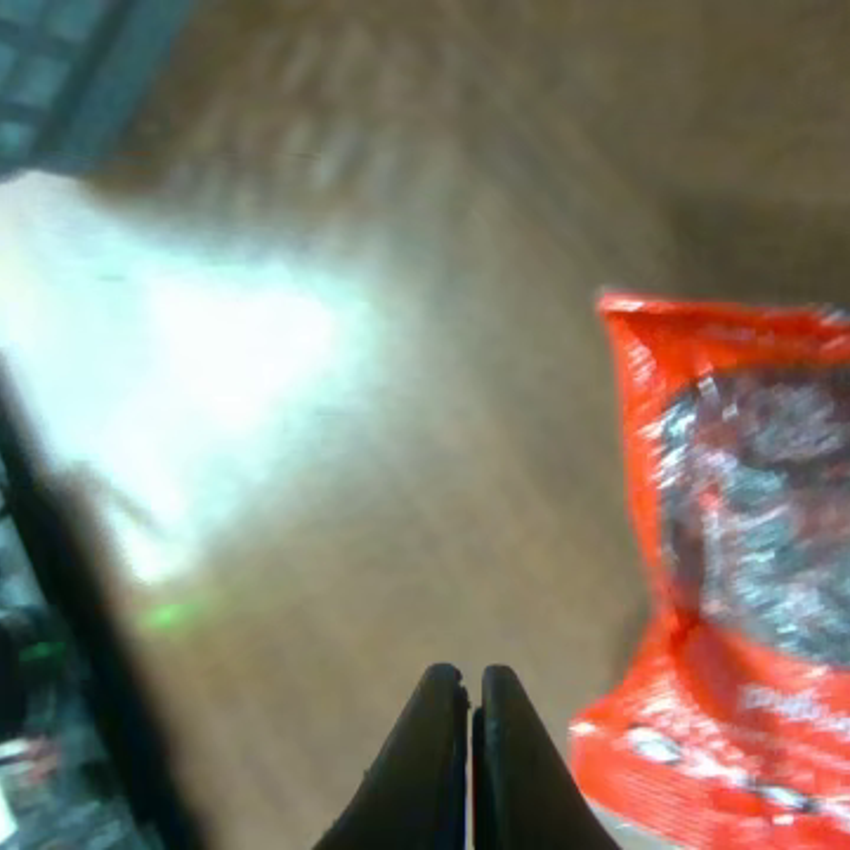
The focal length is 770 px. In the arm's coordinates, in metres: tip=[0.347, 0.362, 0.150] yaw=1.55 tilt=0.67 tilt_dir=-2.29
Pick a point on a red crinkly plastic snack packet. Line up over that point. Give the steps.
Red crinkly plastic snack packet: pixel (832, 428)
Going straight down, the gripper lands at: (718, 548)
Error right in the picture ≈ 0.027 m
Error up in the picture ≈ 0.032 m
Picture right, in the arm's axes = (cos(yaw), sin(yaw)) = (cos(1.55), sin(1.55)) = (0.021, 1.000)
Picture up, in the arm's axes = (-sin(yaw), cos(yaw)) = (-1.000, 0.021)
Move = error right * picture right + error up * picture up = 0.027 * (0.021, 1.000) + 0.032 * (-1.000, 0.021) = (-0.031, 0.028) m
Goal = tip + move = (0.347, 0.362) + (-0.031, 0.028) = (0.316, 0.390) m
Length of the move = sqrt((-0.031)^2 + 0.028^2) = 0.042 m
Lined up before moving (within 0.02 m)? 0.042 >= 0.02, so no
